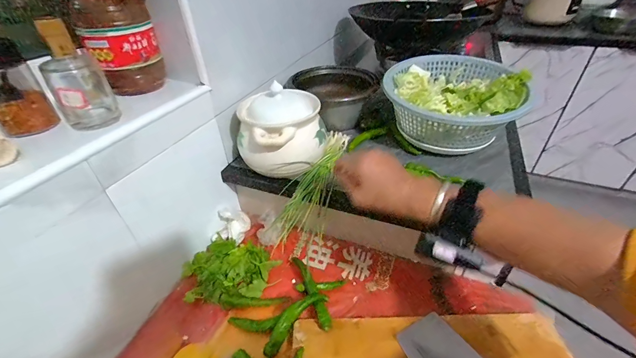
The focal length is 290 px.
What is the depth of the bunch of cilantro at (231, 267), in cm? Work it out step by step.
Endpoints: (184, 264), (280, 264)
Actual size ≈ 17.5 cm
Size in the image = 280 - 184 = 96 px
Distance = focal length · actual size / size in the image = 290 · 17.5 / 96 = 52.9 cm
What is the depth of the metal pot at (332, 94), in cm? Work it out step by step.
Endpoints: (285, 86), (379, 86)
Actual size ≈ 23.2 cm
Size in the image = 379 - 285 = 94 px
Distance = focal length · actual size / size in the image = 290 · 23.2 / 94 = 71.6 cm
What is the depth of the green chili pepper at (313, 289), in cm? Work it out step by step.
Endpoints: (295, 257), (329, 329)
Actual size ≈ 13.7 cm
Size in the image = √((329 - 295)² + (329 - 257)²) = 80 px
Distance = focal length · actual size / size in the image = 290 · 13.7 / 80 = 49.7 cm
